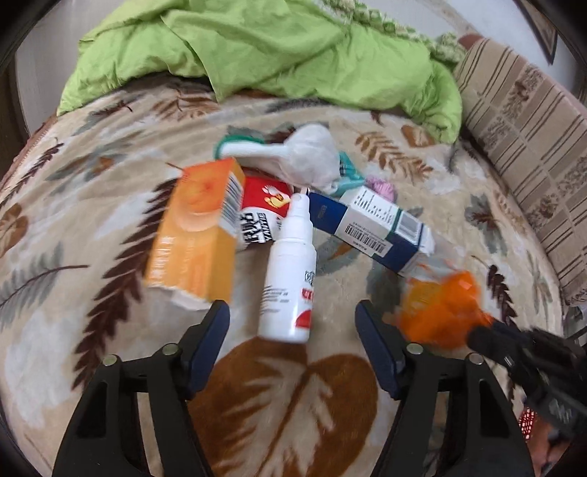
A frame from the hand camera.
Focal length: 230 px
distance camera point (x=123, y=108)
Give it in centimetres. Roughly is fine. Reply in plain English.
From the viewpoint of this photo, point (x=123, y=108) is 26 cm away.
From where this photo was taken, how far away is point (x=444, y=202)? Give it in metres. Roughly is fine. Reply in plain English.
The camera sees point (x=444, y=202) at a depth of 0.27 m.
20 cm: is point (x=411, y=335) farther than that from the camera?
No
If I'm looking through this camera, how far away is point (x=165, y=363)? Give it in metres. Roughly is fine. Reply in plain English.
In this image, the depth of point (x=165, y=363) is roughly 0.06 m.
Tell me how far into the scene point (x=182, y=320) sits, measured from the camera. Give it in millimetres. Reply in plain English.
The range from the camera to point (x=182, y=320) is 126 mm.
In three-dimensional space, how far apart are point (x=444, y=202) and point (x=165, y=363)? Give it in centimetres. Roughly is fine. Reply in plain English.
The distance of point (x=444, y=202) from point (x=165, y=363) is about 35 cm.
